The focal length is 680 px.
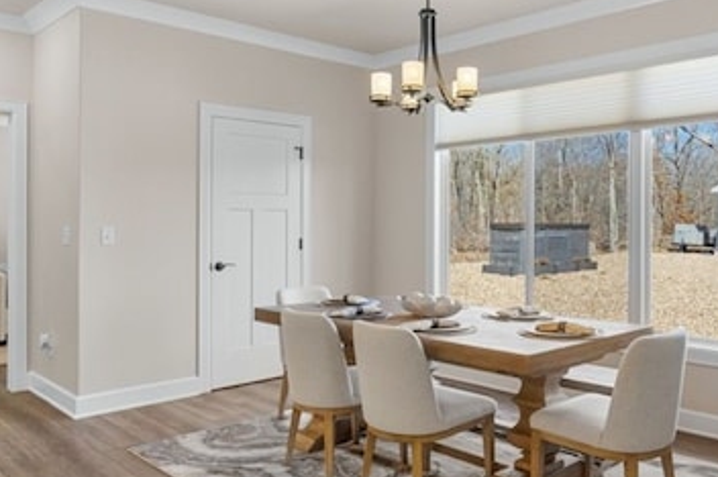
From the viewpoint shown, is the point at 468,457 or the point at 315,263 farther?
the point at 315,263

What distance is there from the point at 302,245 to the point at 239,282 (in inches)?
24.0

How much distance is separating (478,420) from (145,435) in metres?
2.13

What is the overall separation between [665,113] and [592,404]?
79.1 inches

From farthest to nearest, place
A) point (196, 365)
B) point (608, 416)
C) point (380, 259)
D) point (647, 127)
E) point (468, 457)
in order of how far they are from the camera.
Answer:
point (380, 259), point (196, 365), point (647, 127), point (468, 457), point (608, 416)

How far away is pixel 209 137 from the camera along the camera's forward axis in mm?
5020

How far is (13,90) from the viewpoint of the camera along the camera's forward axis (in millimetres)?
5180

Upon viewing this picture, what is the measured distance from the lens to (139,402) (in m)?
4.73

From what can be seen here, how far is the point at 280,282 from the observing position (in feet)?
17.8

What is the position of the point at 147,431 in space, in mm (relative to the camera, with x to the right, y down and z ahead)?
(-1201, 1117, 4181)

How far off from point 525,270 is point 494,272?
29 centimetres

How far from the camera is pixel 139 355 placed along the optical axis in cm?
475

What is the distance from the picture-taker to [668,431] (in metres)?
2.49

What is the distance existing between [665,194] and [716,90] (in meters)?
0.69

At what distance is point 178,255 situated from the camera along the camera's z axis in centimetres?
491

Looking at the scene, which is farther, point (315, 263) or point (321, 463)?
point (315, 263)

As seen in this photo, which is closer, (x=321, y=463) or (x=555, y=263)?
(x=321, y=463)

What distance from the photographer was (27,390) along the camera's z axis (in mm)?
5237

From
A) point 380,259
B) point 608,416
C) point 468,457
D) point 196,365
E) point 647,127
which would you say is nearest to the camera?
point 608,416

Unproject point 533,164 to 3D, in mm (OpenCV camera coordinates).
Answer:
(1270, -541, 4786)

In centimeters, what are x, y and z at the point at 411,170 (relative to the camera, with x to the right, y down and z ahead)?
(45, -57, 561)

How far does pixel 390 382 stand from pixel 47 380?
10.4 ft

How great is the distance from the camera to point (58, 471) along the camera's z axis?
3578 mm
